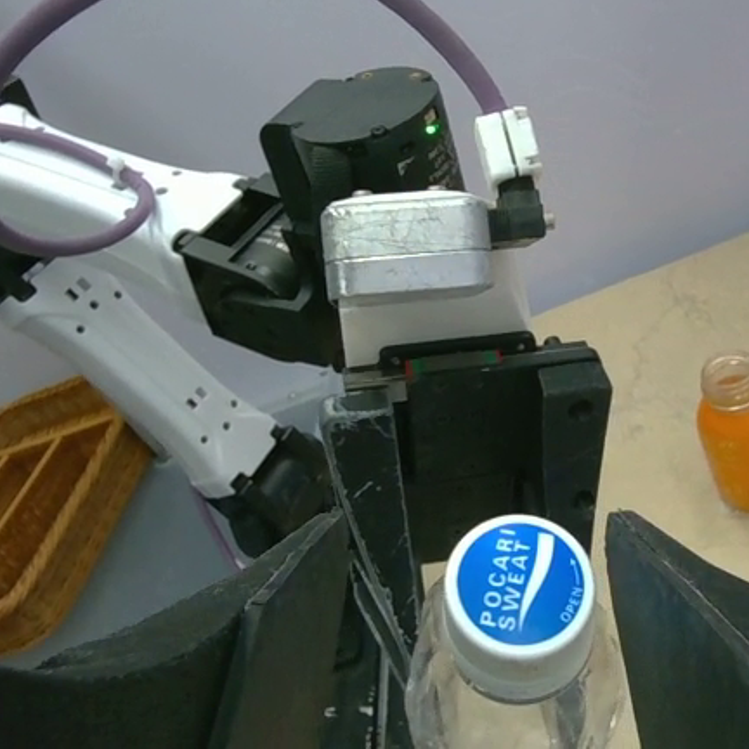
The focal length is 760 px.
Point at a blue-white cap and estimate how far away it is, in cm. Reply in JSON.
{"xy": [519, 571], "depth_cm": 14.5}
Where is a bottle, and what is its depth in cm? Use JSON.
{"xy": [748, 420], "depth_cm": 48.5}
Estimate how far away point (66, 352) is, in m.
0.496
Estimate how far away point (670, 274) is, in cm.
78.3
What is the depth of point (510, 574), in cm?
14.4
